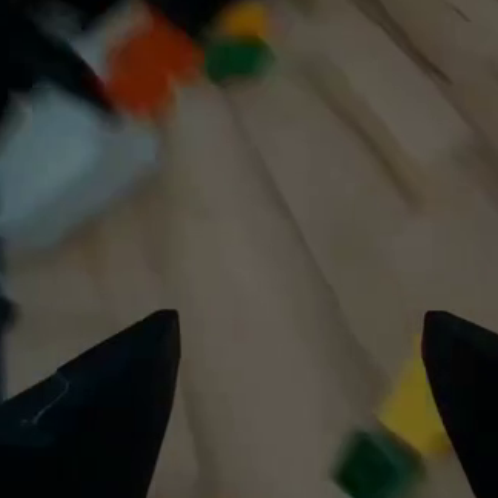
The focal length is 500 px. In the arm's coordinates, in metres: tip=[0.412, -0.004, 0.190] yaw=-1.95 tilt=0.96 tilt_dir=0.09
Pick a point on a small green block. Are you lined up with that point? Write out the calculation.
Small green block: pixel (378, 471)
Spot straight below the gripper: (486, 424)
Gap right in the image: about -0.053 m
Gap up in the image: about -0.022 m
Image right, in the arm's axes = (cos(yaw), sin(yaw)) = (cos(-1.95), sin(-1.95)) = (-0.370, -0.929)
Image up, in the arm's axes = (-sin(yaw), cos(yaw)) = (0.929, -0.370)
Move = gap right * image right + gap up * image up = -0.053 * (-0.370, -0.929) + (-0.022) * (0.929, -0.370) = (-0.001, 0.057) m
New position = tip + move = (0.412, -0.004) + (-0.001, 0.057) = (0.411, 0.053) m
Length of the move = sqrt((-0.001)^2 + 0.057^2) = 0.057 m
Lined up (within 0.02 m)? 0.057 >= 0.02, so no
